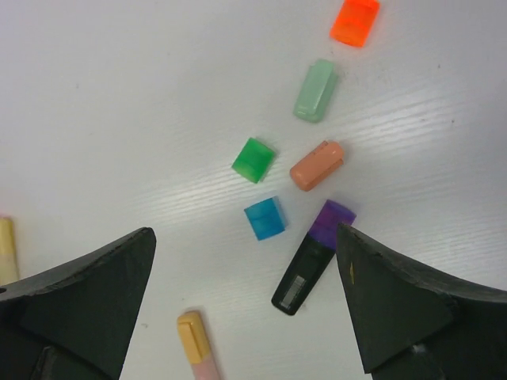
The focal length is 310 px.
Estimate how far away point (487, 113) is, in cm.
21.9
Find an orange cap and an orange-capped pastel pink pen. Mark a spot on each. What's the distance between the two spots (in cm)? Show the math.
Orange cap: pixel (352, 25), depth ~ 22.8 cm
Orange-capped pastel pink pen: pixel (191, 328), depth ~ 29.2 cm
Offset across the image ~ 28.3 cm
Depth offset = 29.2 - 22.8 = 6.4 cm
Straight-line distance = sqrt(offset across the image**2 + depth offset**2) = sqrt(28.3**2 + 6.4**2) = 29.0 cm
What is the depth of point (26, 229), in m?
0.36
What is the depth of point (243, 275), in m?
0.29
